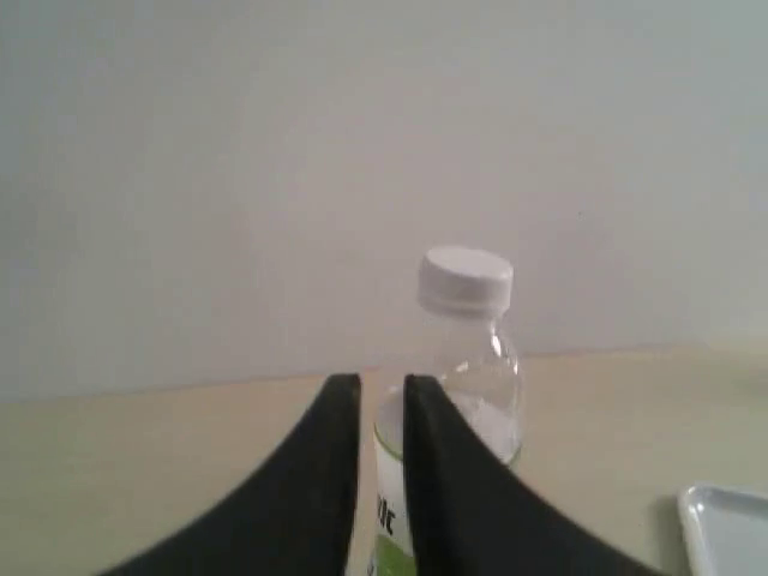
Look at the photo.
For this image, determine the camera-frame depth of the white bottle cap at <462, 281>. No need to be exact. 22 centimetres
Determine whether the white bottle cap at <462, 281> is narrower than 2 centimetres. nope
